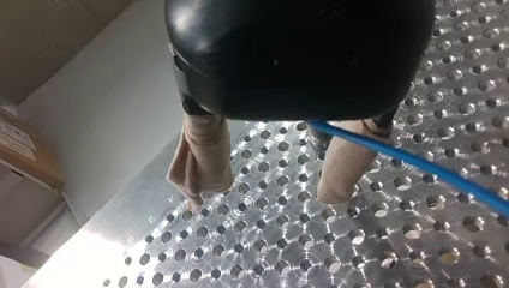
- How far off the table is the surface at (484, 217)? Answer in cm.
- Approximately 0.0 cm.
